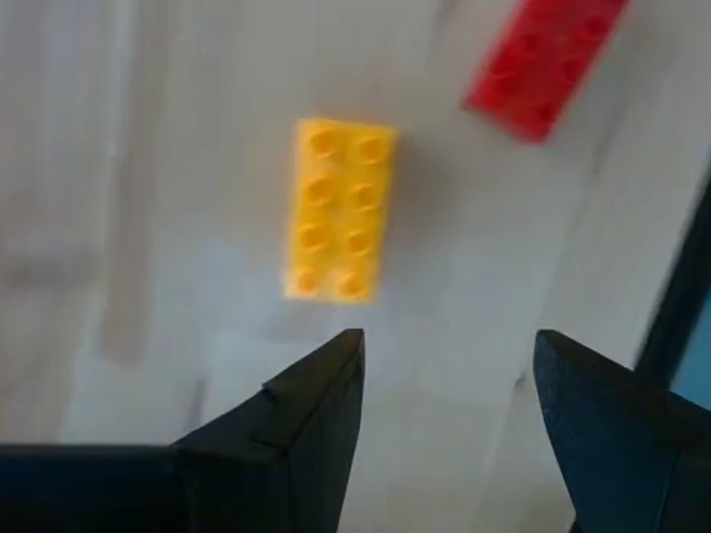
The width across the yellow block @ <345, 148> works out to 3 cm.
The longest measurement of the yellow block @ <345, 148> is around 6 cm.
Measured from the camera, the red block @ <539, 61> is 16 cm away.
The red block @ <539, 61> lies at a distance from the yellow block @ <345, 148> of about 7 cm.
